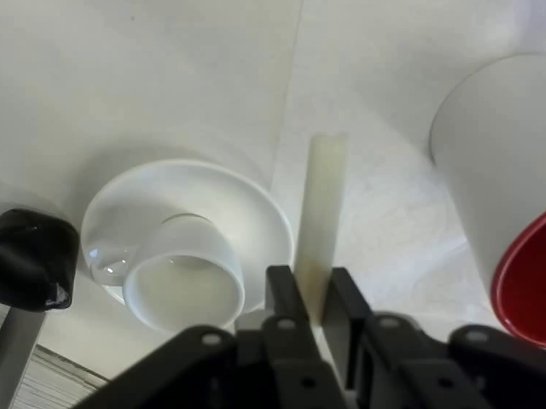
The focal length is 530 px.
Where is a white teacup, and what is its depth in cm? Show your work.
Pixel: (177, 275)
Opposite edges: (124, 300), (237, 256)
Apparent size = sqrt((237 - 124)**2 + (300 - 256)**2) = 121 px
True size ~ 6.2 cm
Distance = focal length * true size / apparent size = 530 * 6.2 / 121 = 27.2 cm
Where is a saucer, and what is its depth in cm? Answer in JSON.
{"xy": [170, 188], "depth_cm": 28.7}
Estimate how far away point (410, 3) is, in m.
0.234
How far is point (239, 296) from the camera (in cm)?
26.5
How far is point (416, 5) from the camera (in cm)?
23.5
